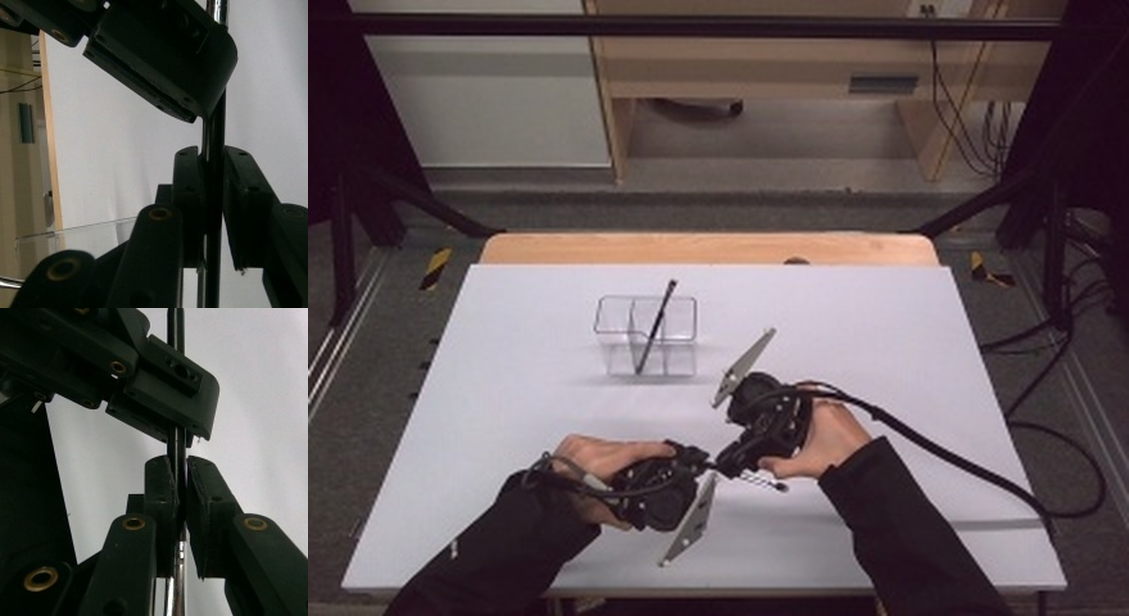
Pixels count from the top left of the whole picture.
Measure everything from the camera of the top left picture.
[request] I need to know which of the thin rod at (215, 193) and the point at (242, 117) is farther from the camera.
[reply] the point at (242, 117)
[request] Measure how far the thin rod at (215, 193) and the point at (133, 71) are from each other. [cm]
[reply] 4.5 centimetres
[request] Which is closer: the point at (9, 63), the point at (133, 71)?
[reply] the point at (133, 71)
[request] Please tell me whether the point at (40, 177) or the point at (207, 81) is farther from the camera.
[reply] the point at (40, 177)
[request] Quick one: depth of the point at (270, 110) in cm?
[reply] 17.0 centimetres
